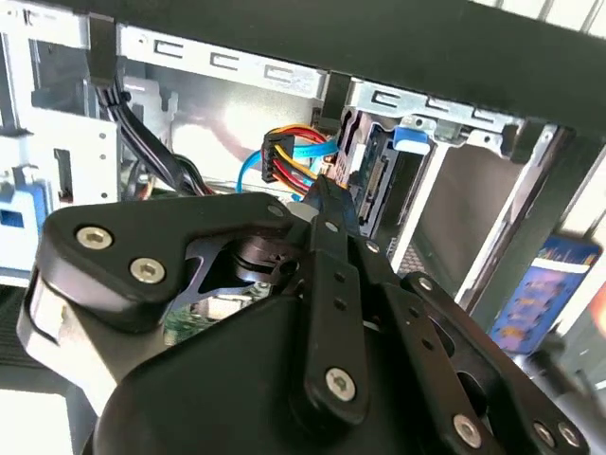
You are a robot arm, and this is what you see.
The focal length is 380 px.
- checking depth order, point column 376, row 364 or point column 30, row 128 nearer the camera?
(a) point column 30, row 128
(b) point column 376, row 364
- b
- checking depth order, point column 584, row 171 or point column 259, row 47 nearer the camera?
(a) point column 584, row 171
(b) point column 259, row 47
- b
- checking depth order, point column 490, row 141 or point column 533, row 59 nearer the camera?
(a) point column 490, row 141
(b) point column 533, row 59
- b
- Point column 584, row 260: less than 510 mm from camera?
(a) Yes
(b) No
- a
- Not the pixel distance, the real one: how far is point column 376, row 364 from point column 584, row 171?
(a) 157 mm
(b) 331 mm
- a
